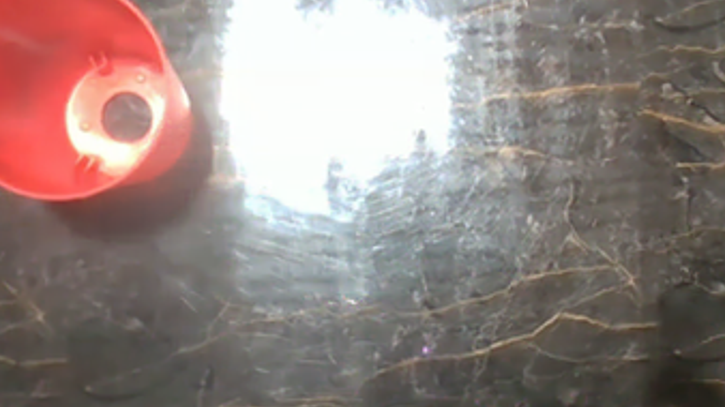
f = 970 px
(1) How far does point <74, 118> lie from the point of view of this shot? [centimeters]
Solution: The distance from the camera to point <74, 118> is 42.4 cm.
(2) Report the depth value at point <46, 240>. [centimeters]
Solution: In this image, the depth of point <46, 240> is roughly 42.7 cm.
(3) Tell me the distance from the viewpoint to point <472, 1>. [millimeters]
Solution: From the viewpoint of this photo, point <472, 1> is 427 mm away.
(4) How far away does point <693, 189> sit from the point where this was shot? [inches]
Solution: From the viewpoint of this photo, point <693, 189> is 16.7 in away.
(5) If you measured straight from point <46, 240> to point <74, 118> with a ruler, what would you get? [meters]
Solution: From point <46, 240> to point <74, 118> it is 0.054 m.
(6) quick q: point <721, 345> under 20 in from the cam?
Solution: yep
